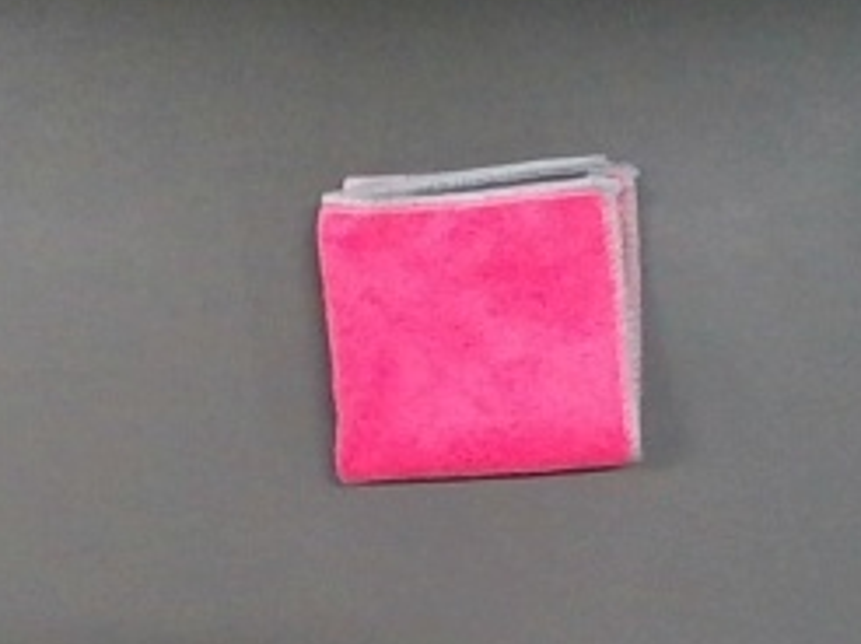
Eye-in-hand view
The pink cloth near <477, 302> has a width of 5 in.
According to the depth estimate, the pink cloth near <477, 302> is 21 in from the camera.
